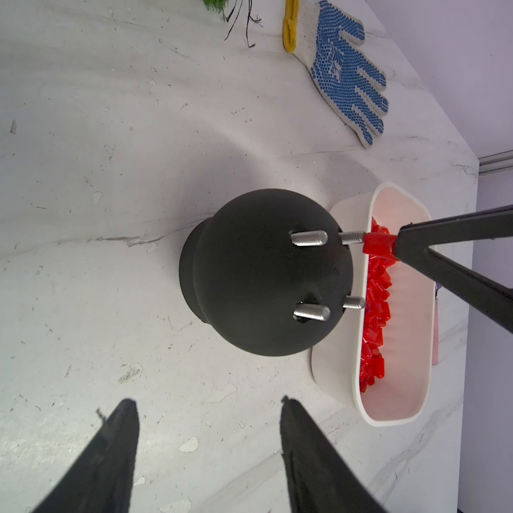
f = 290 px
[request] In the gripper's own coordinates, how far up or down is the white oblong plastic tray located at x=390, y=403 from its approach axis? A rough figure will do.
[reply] down by 22 centimetres
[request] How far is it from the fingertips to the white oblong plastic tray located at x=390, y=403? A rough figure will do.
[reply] 36 centimetres
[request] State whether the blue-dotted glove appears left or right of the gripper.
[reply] right
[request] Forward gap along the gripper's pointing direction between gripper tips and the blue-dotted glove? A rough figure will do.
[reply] 38 centimetres
